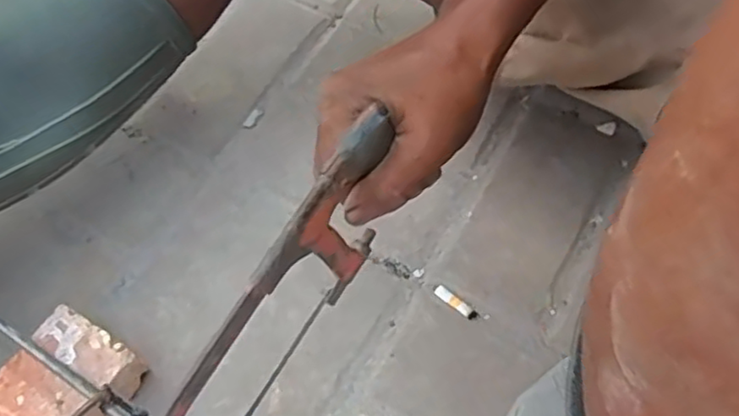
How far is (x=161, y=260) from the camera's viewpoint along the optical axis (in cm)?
55.2

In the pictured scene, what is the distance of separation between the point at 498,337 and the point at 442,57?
0.255 metres

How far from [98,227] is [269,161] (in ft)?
0.527

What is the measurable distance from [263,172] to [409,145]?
0.952 feet

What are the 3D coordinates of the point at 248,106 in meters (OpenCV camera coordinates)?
(-0.116, -0.096, 0.614)

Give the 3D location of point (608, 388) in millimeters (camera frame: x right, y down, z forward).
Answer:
(38, 28, 101)

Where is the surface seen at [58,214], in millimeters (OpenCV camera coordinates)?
(-280, 6, 582)

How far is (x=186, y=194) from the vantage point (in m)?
0.578

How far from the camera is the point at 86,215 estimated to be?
57.9 centimetres

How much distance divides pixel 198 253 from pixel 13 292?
0.153m

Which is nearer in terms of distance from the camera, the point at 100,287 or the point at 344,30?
the point at 100,287

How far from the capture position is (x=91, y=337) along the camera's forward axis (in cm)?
47.8

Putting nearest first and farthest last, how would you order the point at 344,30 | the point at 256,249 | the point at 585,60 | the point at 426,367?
1. the point at 585,60
2. the point at 426,367
3. the point at 256,249
4. the point at 344,30

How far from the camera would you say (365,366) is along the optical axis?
0.498 m

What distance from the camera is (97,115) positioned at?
0.472 meters

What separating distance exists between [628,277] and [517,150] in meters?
0.488

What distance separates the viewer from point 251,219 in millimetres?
567

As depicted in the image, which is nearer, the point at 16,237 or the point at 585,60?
the point at 585,60

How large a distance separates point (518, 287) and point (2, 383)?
39.4 cm

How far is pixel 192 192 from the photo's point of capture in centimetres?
57.9

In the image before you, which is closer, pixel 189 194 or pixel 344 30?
pixel 189 194

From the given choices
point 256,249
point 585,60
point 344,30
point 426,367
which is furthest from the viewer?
point 344,30

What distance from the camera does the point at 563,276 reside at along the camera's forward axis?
0.520 metres
